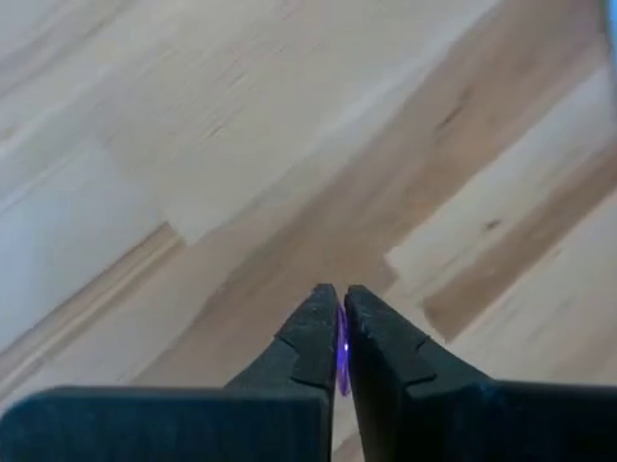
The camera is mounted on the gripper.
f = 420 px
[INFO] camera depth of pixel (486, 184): 6 inches
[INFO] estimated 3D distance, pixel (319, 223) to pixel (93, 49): 3 inches
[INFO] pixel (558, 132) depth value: 6 inches
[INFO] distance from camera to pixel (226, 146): 5 inches
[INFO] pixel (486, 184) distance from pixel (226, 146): 4 inches
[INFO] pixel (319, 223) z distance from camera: 5 inches
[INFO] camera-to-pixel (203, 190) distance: 5 inches
